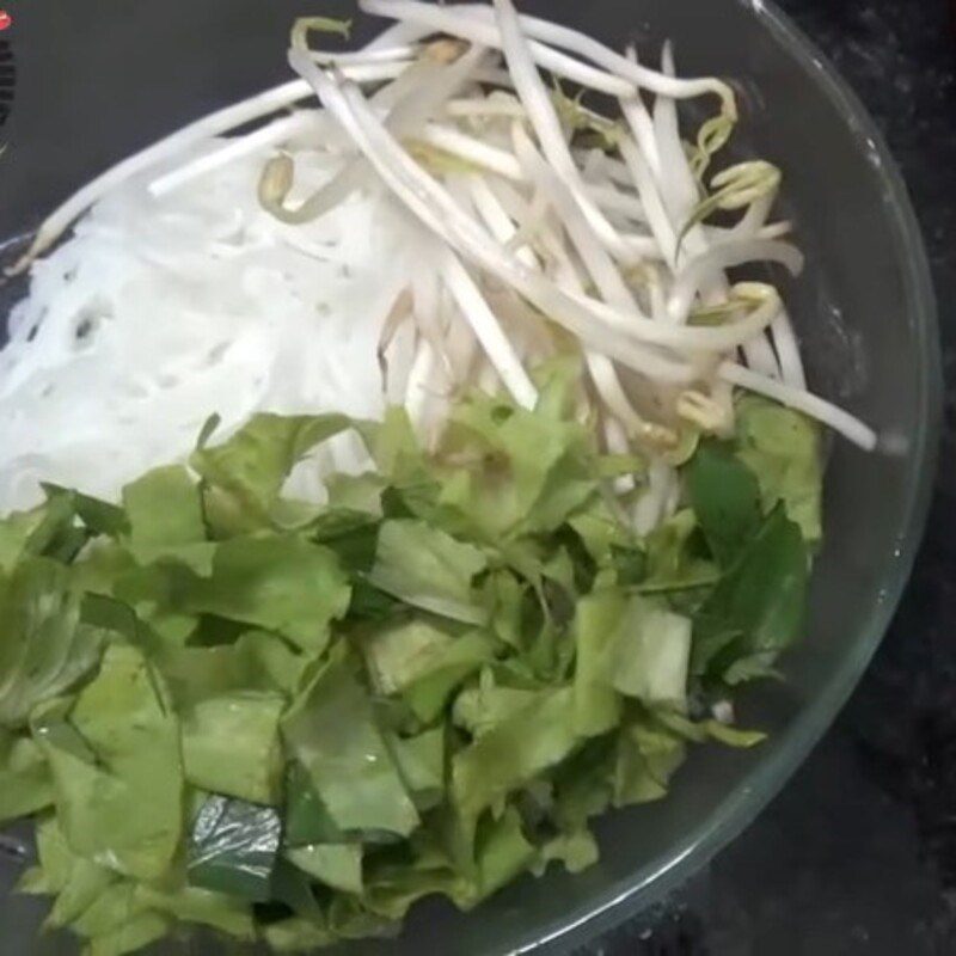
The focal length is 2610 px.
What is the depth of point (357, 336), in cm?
52.3
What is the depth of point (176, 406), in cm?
52.6
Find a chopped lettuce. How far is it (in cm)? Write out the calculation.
Pixel: (118, 766)
Edges: (106, 649), (130, 876)
Apparent size = sqrt((130 - 106)**2 + (876 - 649)**2) = 228 px
Real size ~ 4.0 cm
Distance from the camera = focal length * real size / apparent size = 2610 * 4.0 / 228 = 45.8 cm
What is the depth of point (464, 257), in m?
0.52
